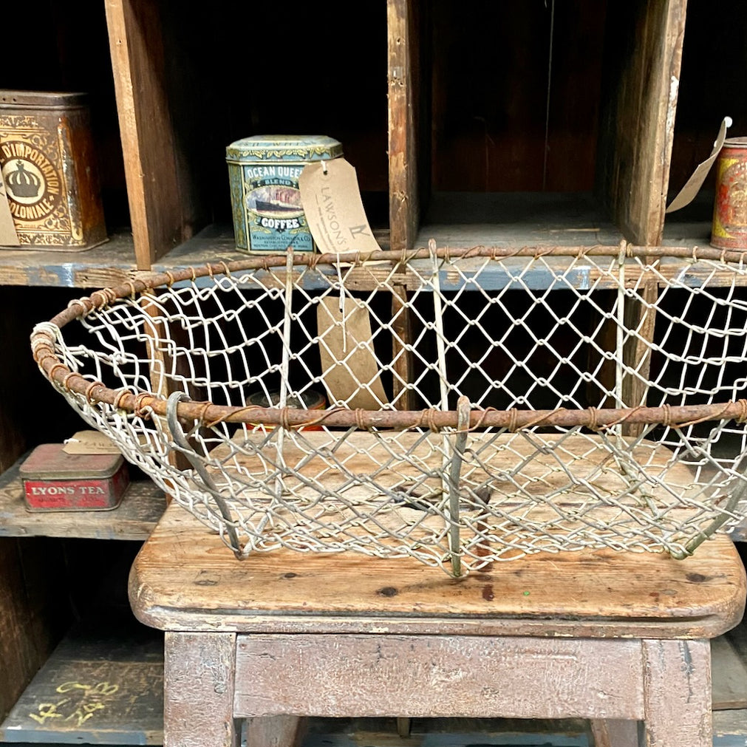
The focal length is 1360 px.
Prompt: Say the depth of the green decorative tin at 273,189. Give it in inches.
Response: 53.9 in.

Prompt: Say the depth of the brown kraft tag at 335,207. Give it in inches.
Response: 54.2 in.

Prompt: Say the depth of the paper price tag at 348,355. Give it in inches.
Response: 57.8 in.

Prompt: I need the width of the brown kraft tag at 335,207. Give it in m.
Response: 0.059 m.

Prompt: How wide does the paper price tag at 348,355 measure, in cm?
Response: 5.6 cm.

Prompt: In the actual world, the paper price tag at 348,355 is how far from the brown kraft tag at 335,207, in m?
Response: 0.168 m.

